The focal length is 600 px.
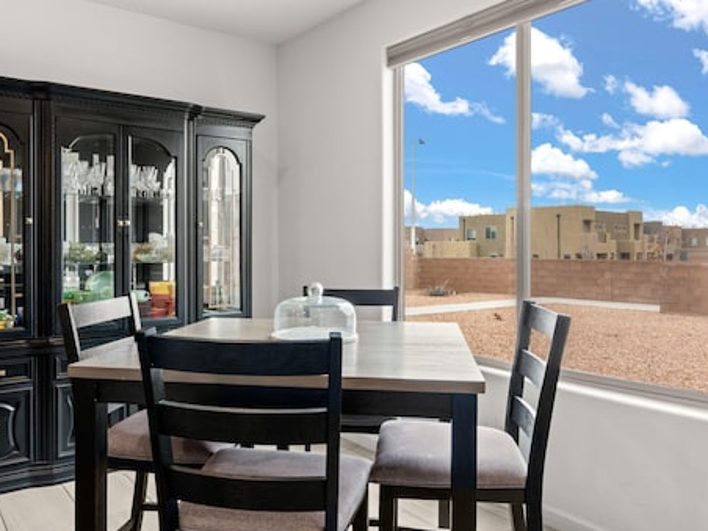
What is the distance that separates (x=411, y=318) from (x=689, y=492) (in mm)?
1710

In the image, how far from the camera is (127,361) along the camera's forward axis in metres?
1.72

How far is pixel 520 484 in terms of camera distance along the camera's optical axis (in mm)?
1691

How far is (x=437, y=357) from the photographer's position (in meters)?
1.77

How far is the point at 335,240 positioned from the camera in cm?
390

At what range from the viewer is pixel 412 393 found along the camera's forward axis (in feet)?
5.03

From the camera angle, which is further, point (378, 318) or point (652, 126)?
point (378, 318)

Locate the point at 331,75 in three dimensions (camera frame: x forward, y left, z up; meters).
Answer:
(3.90, 0.15, 1.25)

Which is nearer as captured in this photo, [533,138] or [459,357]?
[459,357]

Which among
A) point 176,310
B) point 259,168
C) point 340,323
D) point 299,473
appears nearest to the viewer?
point 299,473

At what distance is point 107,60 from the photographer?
363 centimetres

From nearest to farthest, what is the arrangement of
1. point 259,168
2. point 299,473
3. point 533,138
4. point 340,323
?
1. point 299,473
2. point 340,323
3. point 533,138
4. point 259,168

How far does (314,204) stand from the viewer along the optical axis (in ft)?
13.4

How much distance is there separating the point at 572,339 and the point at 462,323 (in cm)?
65

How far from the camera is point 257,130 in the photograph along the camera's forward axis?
14.2 ft

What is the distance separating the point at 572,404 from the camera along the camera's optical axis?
2.55 meters

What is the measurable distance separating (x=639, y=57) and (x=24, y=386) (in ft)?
10.6

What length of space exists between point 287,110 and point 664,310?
2.87m

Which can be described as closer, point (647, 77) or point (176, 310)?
point (647, 77)

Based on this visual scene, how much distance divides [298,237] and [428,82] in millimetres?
1438

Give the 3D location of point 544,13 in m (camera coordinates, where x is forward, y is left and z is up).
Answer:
(2.69, -0.85, 1.13)

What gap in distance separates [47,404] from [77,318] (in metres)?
1.31

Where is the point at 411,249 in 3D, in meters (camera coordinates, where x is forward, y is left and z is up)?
(3.52, -0.33, 0.09)
